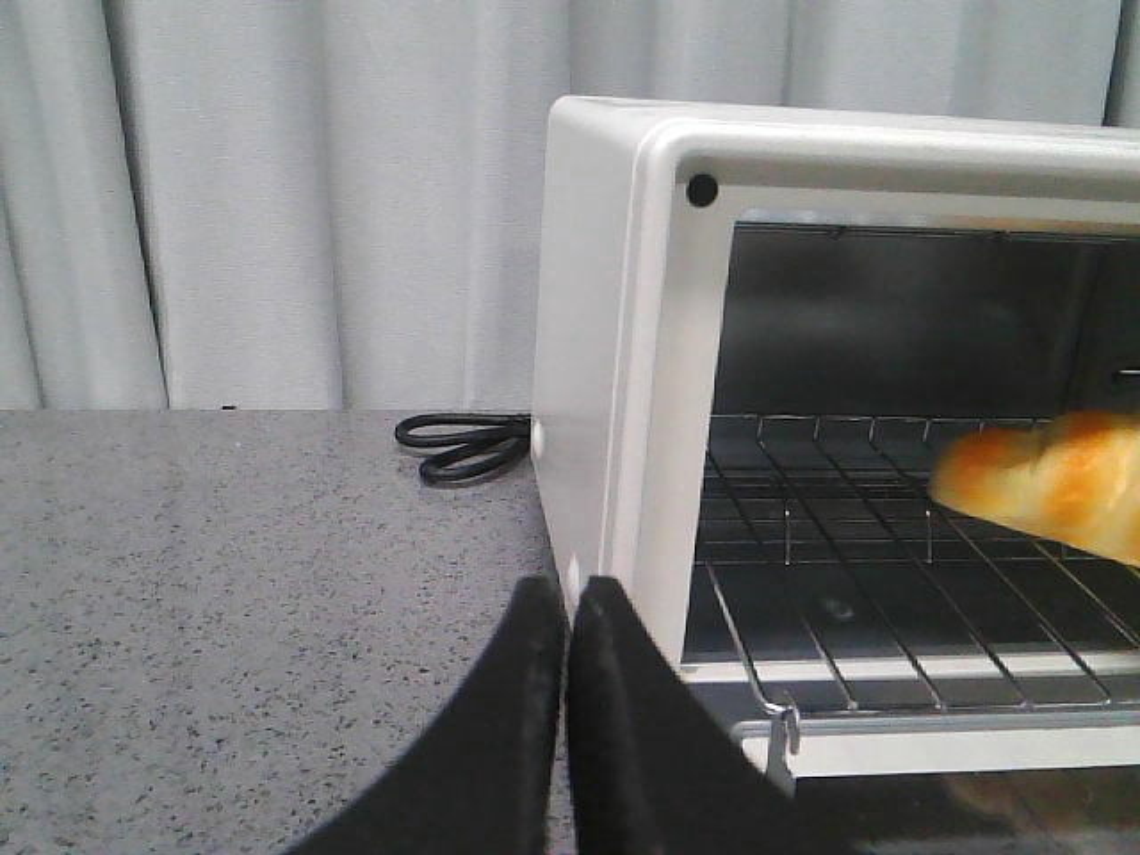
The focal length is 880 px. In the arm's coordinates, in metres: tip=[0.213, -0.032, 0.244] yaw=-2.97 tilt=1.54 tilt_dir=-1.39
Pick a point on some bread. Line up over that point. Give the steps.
Bread: pixel (1058, 481)
Going straight down, the gripper lands: below the picture
Offset right in the picture: about 0.159 m
Offset up in the picture: about 0.161 m
Picture right, in the arm's axes = (cos(yaw), sin(yaw)) = (cos(-2.97), sin(-2.97)) = (-0.985, -0.171)
Picture up, in the arm's axes = (-sin(yaw), cos(yaw)) = (0.171, -0.985)
Move = offset right * picture right + offset up * picture up = 0.159 * (-0.985, -0.171) + 0.161 * (0.171, -0.985) = (-0.129, -0.186) m
Goal = tip + move = (0.213, -0.032) + (-0.129, -0.186) = (0.084, -0.218) m
Length of the move = sqrt((-0.129)^2 + (-0.186)^2) = 0.226 m
Already lined up (within 0.02 m)? 0.226 >= 0.02, so no
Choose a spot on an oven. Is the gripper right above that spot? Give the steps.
Oven: pixel (793, 298)
Going straight down, the gripper lands: below the picture
Offset right in the picture: about 0.122 m
Offset up in the picture: about 0.366 m
Picture right, in the arm's axes = (cos(yaw), sin(yaw)) = (cos(-2.97), sin(-2.97)) = (-0.985, -0.171)
Picture up, in the arm's axes = (-sin(yaw), cos(yaw)) = (0.171, -0.985)
Move = offset right * picture right + offset up * picture up = 0.122 * (-0.985, -0.171) + 0.366 * (0.171, -0.985) = (-0.058, -0.381) m
Goal = tip + move = (0.213, -0.032) + (-0.058, -0.381) = (0.155, -0.413) m
Length of the move = sqrt((-0.058)^2 + (-0.381)^2) = 0.385 m
Lined up (within 0.02 m)? 0.385 >= 0.02, so no
